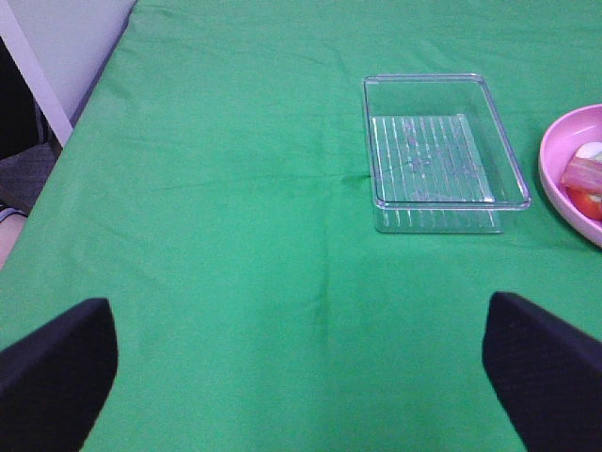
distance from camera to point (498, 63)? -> Approx. 0.614 m
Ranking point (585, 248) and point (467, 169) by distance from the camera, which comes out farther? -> Point (467, 169)
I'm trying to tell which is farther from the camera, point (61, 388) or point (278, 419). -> Point (278, 419)
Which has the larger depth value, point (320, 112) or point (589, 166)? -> Point (320, 112)
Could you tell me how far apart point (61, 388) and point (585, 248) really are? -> Approx. 0.453 m
